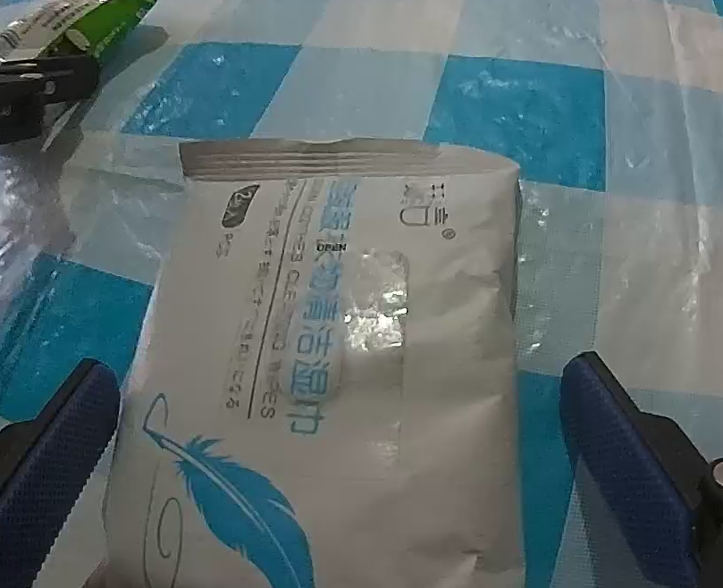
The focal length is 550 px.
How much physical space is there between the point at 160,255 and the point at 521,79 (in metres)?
0.130

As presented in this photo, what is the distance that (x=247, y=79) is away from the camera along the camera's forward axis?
19.1 cm

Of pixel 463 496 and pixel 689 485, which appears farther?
pixel 463 496

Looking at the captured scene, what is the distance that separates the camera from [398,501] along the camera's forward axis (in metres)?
0.092

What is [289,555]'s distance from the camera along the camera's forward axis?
0.088 m

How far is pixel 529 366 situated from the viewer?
0.125 meters

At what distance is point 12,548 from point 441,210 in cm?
11.1

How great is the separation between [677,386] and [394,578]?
0.261ft

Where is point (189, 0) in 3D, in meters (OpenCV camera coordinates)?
(-0.085, -0.141, 0.232)

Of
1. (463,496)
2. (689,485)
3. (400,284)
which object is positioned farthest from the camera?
(400,284)

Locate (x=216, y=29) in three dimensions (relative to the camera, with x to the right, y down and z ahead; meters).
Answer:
(-0.063, -0.113, 0.214)

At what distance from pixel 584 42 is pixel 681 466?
0.527ft

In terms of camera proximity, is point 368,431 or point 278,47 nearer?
point 368,431

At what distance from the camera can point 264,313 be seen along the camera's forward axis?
0.115m

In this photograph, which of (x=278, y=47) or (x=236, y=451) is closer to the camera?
(x=236, y=451)

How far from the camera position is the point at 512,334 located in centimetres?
11.2

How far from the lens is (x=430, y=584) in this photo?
0.085m

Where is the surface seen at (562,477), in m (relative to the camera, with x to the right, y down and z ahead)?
(0.044, 0.042, 0.112)

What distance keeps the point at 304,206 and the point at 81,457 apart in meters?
0.077

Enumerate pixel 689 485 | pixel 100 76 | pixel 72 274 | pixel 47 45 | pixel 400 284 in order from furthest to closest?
pixel 100 76 > pixel 47 45 > pixel 72 274 > pixel 400 284 > pixel 689 485

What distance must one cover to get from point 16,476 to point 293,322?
0.062 m

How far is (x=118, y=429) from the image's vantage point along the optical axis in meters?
0.108

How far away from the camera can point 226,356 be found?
0.110 m
